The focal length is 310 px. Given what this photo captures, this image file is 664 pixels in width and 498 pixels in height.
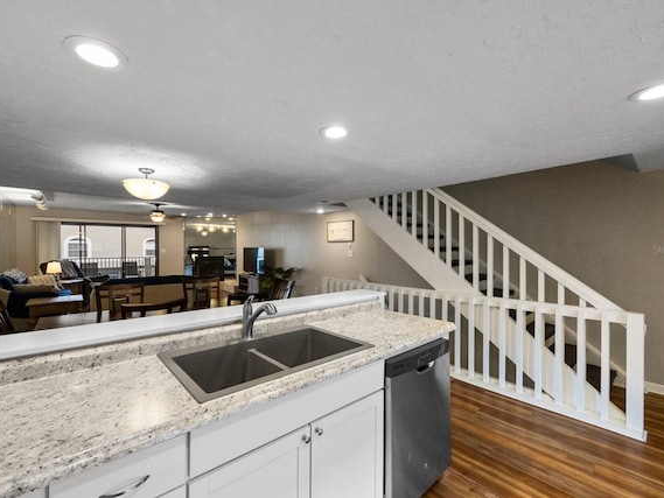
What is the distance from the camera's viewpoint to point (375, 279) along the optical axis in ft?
18.2

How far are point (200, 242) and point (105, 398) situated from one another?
447 inches

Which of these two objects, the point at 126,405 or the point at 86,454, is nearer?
the point at 86,454

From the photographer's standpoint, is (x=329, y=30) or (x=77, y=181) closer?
(x=329, y=30)

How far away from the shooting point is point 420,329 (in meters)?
1.80

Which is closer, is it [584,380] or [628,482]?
[628,482]

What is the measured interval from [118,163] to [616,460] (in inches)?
167

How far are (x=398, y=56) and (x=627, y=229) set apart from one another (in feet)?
11.2

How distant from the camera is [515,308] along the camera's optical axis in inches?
112

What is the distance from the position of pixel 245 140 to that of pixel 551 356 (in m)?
3.05

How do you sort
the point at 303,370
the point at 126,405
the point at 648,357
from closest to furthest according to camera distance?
1. the point at 126,405
2. the point at 303,370
3. the point at 648,357

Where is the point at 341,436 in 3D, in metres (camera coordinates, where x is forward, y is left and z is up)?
(1.27, -0.04, -0.77)

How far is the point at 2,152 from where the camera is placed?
7.57 ft

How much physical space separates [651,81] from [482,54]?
818 millimetres

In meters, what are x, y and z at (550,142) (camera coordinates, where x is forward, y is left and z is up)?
(2.12, -1.46, 0.71)

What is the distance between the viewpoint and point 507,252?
115 inches

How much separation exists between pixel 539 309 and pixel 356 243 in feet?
11.4

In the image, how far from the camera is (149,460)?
2.63 ft

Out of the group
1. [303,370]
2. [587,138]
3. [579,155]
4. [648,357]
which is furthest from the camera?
[648,357]

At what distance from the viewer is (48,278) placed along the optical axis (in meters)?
6.83

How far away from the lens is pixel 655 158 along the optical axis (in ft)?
8.62

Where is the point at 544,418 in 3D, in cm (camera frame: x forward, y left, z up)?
(248, -167, -133)

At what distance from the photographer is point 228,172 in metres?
2.92
